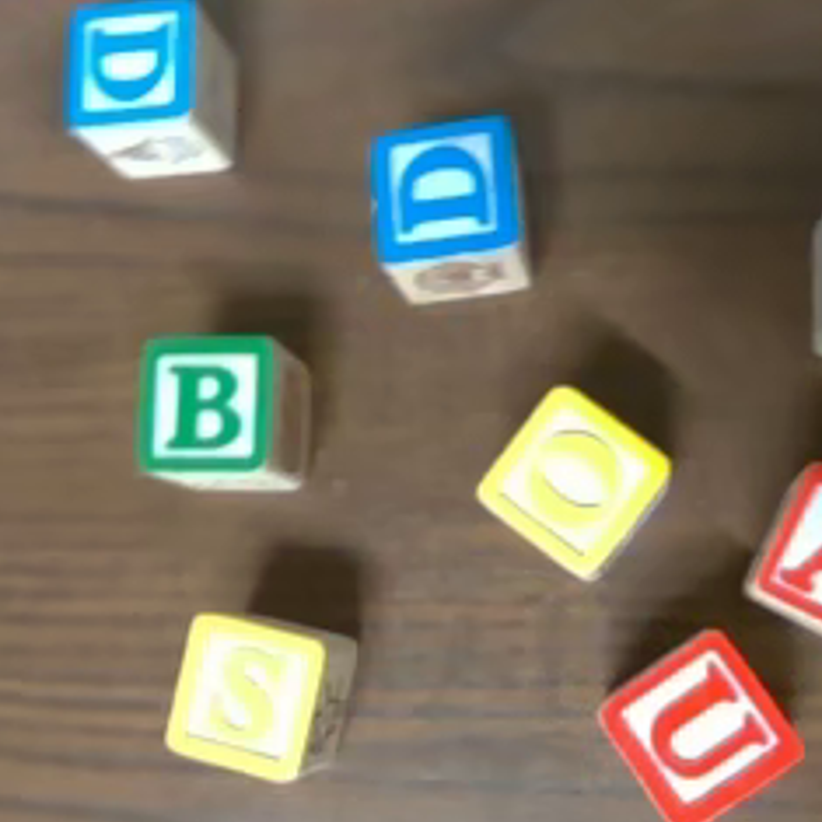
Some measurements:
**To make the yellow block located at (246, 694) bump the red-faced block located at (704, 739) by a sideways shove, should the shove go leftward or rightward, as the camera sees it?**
rightward

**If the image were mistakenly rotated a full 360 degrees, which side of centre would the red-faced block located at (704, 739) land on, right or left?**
right

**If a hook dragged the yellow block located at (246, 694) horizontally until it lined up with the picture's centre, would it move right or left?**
right

